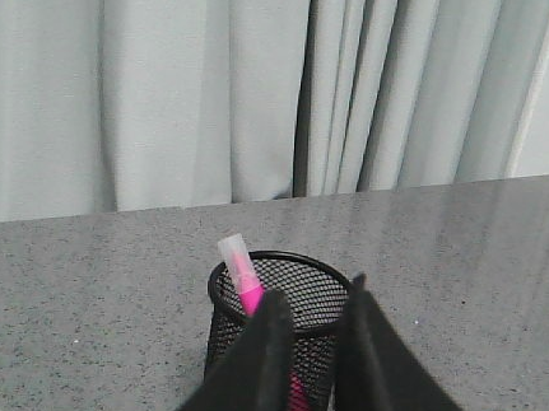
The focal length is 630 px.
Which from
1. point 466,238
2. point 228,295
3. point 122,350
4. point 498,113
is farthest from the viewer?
point 498,113

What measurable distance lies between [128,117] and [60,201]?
0.338ft

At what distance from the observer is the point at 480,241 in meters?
0.73

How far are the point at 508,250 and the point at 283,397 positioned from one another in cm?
68.1

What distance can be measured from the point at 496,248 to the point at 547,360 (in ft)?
0.69

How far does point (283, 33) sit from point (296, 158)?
176 millimetres

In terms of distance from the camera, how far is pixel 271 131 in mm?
759

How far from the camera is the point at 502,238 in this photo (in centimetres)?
74.9

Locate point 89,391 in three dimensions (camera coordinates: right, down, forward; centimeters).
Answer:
(-11.6, 11.7, 42.3)

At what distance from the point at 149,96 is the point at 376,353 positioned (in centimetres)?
56.7

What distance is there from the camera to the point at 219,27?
62.1 centimetres

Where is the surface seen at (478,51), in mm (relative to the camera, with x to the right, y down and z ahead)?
(280, -212, 836)

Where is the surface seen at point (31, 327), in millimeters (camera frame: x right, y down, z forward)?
(-172, 86, 473)

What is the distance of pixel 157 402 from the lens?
1.381ft

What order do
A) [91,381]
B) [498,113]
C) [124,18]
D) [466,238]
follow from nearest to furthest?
[91,381] < [124,18] < [466,238] < [498,113]

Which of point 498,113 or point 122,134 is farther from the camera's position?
point 498,113

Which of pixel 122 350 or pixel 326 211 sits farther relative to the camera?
pixel 326 211

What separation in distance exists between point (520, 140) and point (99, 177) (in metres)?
0.65

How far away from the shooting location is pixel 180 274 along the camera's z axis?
56.5 centimetres

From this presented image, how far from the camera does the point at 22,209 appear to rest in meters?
0.61

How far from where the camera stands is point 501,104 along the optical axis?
35.99 inches

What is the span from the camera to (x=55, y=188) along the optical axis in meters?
0.62

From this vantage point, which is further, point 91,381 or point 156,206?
point 156,206
